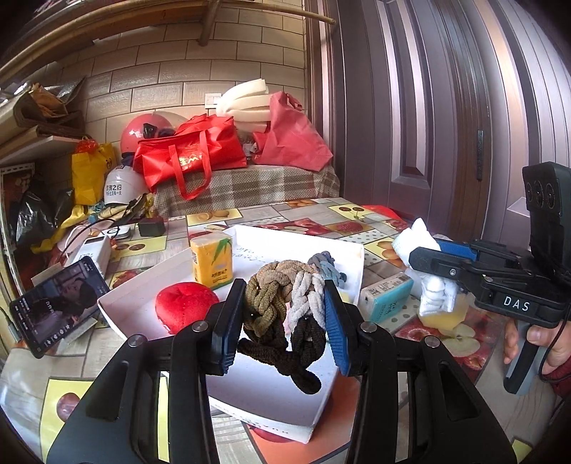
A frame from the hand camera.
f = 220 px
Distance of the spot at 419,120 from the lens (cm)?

Looks like 66.3 cm.

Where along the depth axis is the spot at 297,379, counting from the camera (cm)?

Roughly 8.8 cm from the viewpoint.

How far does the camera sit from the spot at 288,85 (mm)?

Its depth is about 1039 mm.

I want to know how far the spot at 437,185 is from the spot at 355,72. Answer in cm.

That's roughly 62.4 cm.

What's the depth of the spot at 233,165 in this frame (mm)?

It's roughly 780 mm from the lens.

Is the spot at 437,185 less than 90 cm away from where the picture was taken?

Yep

